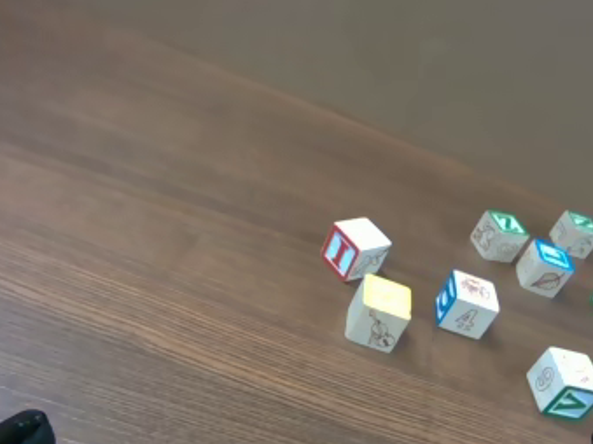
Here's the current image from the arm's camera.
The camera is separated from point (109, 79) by 506 mm.
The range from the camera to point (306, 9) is 560 mm.
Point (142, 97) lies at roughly 500 mm from the camera.
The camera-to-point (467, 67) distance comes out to 556 mm.
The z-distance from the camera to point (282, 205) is 430 mm.
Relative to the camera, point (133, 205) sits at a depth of 375 mm.
